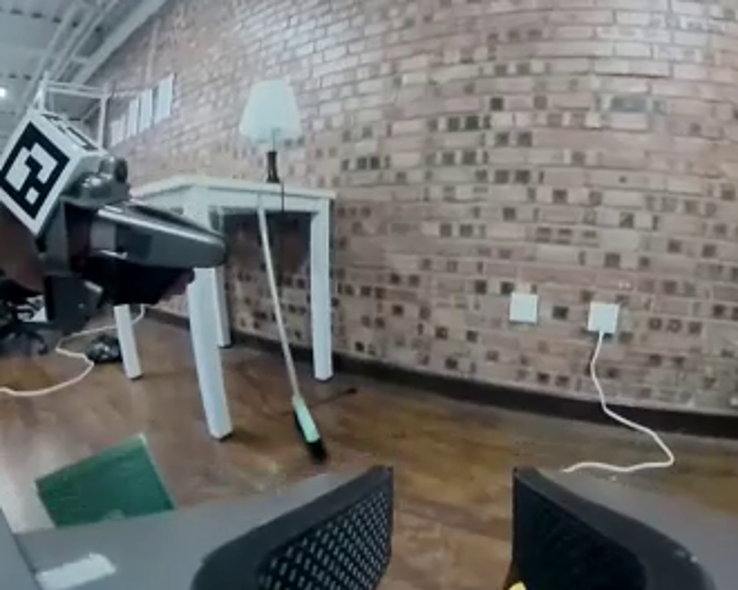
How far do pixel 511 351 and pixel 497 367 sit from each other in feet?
0.251

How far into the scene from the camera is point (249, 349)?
5.790 ft

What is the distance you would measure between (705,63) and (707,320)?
2.609 feet

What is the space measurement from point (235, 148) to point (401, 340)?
48.83 inches

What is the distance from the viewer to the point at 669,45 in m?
0.604

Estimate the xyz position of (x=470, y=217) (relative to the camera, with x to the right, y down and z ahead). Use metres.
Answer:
(0.324, -0.256, 1.045)

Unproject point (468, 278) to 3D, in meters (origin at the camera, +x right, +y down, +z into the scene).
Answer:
(0.327, -0.058, 1.079)

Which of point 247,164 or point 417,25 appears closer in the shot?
point 417,25

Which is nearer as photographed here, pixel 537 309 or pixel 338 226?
pixel 537 309

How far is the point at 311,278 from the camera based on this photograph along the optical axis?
1.340 m

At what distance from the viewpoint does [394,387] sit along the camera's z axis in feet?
4.244

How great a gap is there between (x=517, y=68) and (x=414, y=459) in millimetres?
1225

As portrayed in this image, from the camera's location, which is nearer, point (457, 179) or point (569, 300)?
point (569, 300)

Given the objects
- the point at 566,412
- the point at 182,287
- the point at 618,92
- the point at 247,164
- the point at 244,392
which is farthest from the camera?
the point at 247,164

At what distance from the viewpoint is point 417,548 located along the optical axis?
1.870ft

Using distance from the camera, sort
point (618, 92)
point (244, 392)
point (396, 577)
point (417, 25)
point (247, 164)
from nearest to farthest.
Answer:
point (396, 577), point (618, 92), point (417, 25), point (244, 392), point (247, 164)

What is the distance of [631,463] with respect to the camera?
68.0 cm

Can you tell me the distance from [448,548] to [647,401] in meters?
0.786

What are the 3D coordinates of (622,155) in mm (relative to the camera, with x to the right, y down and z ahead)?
(712, -423, 754)

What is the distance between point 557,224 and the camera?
0.894 metres

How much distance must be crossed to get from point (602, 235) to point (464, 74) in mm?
698

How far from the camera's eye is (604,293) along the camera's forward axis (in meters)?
0.842

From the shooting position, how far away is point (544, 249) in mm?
928
